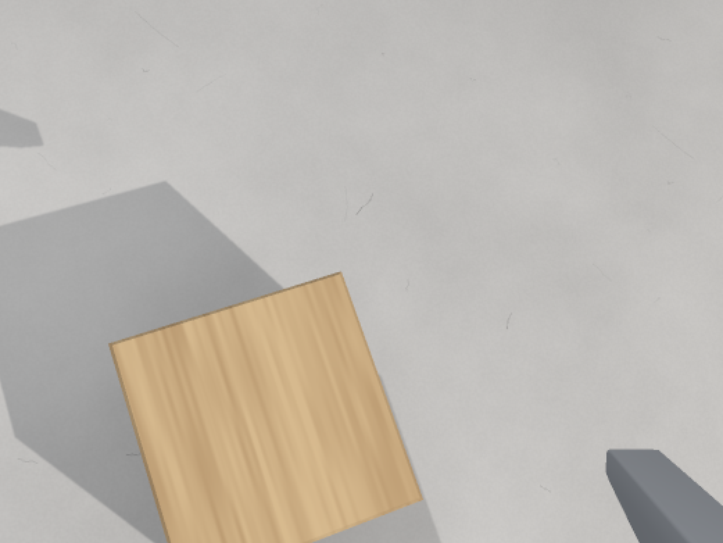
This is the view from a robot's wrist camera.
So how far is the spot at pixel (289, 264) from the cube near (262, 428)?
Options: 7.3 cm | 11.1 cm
7.3 cm
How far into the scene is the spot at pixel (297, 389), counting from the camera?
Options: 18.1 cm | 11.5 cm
18.1 cm
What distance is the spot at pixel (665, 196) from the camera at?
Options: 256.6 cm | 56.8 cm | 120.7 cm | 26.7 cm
26.7 cm
